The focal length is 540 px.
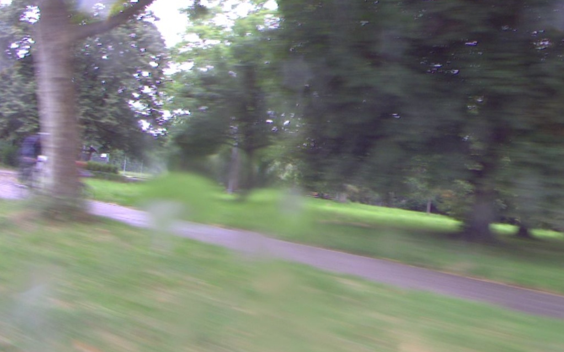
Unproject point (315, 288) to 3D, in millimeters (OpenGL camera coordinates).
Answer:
(407, -1278, -6326)

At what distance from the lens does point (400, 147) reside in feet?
41.8

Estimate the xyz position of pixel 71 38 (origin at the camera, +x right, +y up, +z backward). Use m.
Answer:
(-3.52, 2.23, -10.00)

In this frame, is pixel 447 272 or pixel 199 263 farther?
pixel 447 272

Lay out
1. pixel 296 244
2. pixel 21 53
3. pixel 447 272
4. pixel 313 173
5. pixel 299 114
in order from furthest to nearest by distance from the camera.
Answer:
1. pixel 21 53
2. pixel 313 173
3. pixel 299 114
4. pixel 296 244
5. pixel 447 272

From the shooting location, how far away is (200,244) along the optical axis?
907 cm

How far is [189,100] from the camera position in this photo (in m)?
22.1

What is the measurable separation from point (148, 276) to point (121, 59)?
31.1 metres

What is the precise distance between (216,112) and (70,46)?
11.1 metres

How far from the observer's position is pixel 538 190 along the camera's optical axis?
36.7 feet

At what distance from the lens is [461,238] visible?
1634 centimetres

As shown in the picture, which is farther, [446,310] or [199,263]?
[199,263]

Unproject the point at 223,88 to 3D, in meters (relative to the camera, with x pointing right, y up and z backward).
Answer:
(-2.11, 3.16, -21.21)

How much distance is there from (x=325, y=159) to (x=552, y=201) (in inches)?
288

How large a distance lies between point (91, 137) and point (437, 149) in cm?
2718

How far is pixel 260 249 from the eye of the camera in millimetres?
9932

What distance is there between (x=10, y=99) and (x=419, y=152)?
27.7 meters

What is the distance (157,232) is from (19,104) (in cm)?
2617

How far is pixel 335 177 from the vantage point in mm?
14921

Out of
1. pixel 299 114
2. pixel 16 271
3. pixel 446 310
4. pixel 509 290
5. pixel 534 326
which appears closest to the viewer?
pixel 534 326

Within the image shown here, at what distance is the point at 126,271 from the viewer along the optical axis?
22.1 feet

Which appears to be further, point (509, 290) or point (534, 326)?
point (509, 290)

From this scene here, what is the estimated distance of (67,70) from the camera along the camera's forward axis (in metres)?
10.1
